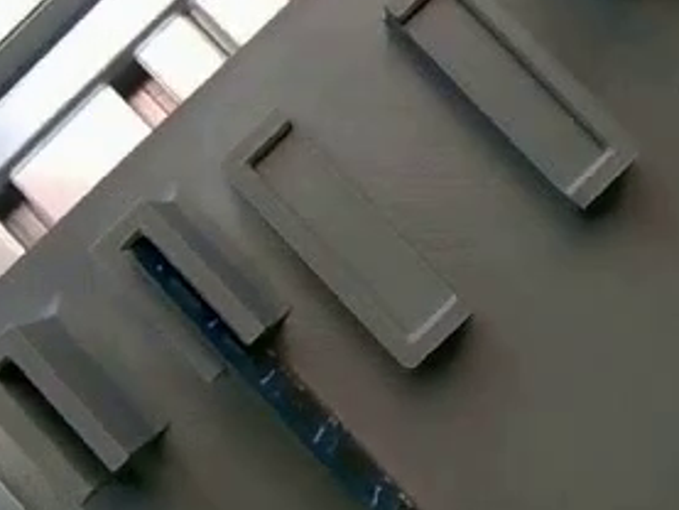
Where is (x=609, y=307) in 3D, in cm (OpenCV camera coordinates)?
(5.7, 1.1, 20.6)

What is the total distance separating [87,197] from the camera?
0.698ft

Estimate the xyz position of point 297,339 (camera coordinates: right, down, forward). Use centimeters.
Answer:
(-0.9, 1.8, 21.0)

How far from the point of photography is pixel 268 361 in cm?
20.3

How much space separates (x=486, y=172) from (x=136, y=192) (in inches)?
2.99

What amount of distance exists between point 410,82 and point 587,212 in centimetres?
4.6

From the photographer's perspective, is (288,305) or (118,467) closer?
(118,467)

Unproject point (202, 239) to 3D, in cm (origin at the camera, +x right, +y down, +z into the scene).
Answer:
(-2.8, -0.3, 20.2)

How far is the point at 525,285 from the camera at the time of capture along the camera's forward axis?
20.7cm

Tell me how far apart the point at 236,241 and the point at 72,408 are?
4.8cm

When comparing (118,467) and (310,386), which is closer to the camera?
(118,467)

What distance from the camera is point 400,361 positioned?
19.7 centimetres

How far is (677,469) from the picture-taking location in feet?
0.676

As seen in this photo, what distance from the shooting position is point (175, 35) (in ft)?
0.713

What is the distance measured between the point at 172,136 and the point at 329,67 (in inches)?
1.47

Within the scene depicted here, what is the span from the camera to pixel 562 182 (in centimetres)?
19.6

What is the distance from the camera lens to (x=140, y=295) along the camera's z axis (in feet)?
0.694

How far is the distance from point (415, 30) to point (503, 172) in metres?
0.035

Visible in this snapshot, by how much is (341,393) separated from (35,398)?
0.063 m

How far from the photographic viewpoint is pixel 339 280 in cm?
19.8
